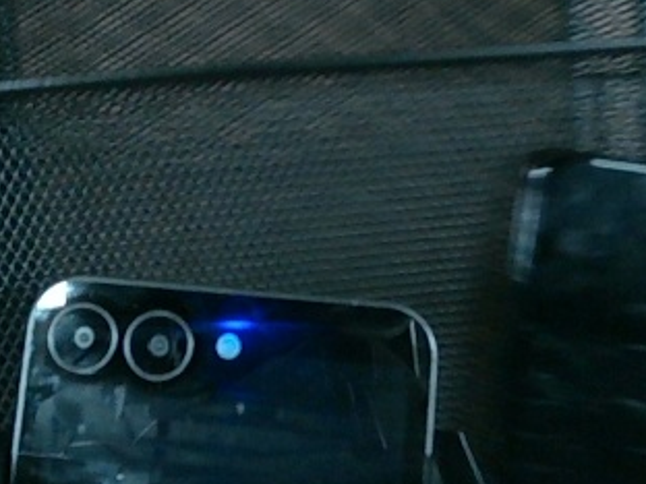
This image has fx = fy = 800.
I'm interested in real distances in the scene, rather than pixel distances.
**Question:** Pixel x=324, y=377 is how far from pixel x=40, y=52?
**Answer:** Around 224 mm.

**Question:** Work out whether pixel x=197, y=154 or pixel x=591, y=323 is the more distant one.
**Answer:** Pixel x=197, y=154.

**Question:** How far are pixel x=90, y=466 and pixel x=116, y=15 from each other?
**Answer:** Around 221 mm.

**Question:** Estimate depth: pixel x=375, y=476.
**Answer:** Around 154 mm.

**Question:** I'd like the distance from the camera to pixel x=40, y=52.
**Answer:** Around 317 mm.

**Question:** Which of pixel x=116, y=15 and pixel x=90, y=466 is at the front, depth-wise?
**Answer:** Pixel x=90, y=466.

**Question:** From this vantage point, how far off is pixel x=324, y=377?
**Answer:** Around 154 mm.

